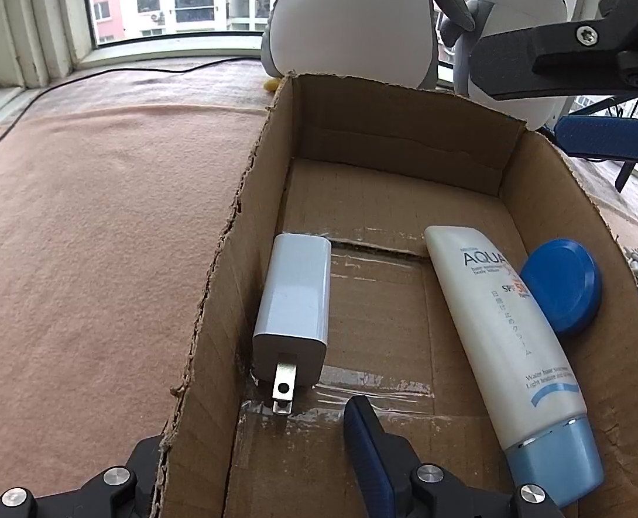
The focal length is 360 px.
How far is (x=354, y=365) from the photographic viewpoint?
0.140 meters

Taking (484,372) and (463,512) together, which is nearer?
(463,512)

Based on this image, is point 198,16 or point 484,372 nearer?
point 484,372

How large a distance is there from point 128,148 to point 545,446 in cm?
30.6

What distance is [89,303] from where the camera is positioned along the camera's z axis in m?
0.147

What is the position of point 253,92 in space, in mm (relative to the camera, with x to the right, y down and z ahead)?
(-59, -169, 330)

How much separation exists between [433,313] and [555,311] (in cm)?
6.4

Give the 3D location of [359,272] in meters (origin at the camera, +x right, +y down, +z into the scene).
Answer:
(0.020, 0.006, 0.175)

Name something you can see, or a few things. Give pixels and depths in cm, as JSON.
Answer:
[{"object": "open cardboard box", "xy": [401, 94], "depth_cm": 20.5}, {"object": "white plug charger", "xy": [292, 304], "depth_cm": 11.5}, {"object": "blue round lid", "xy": [562, 284], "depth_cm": 14.9}, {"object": "white AQUA sunscreen tube", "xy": [506, 345], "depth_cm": 12.4}]

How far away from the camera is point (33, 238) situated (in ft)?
0.559

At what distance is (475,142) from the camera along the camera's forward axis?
0.221 m

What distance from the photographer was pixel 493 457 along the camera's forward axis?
0.384 feet

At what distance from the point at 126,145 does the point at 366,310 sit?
22.0 cm

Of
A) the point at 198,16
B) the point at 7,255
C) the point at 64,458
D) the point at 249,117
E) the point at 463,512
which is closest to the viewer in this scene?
the point at 463,512

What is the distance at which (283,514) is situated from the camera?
0.097m

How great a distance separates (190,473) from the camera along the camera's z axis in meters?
0.068

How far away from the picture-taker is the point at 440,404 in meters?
0.133

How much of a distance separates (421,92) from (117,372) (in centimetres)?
22.6
